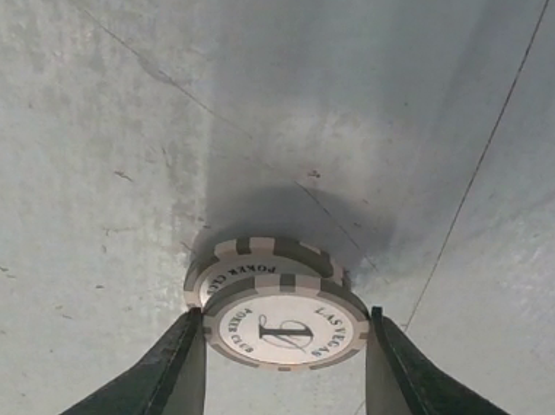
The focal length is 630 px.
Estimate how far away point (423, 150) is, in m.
0.13
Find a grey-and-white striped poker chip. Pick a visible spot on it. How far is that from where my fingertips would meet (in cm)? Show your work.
Where the fingertips would meet: pixel (287, 326), depth ≈ 14.9 cm
Grey-and-white striped poker chip: pixel (243, 258), depth ≈ 14.5 cm
Forward = object depth - fingertip depth = 14.5 - 14.9 = -0.4 cm
Right of the fingertips ≈ -1.0 cm
Down from the fingertips ≈ -1.6 cm
Straight-line distance = sqrt(forward^2 + right^2 + down^2) = sqrt((-0.4)^2 + (-1.0)^2 + (-1.6)^2) = 1.9 cm
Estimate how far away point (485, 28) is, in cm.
10.8
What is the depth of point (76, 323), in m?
0.18
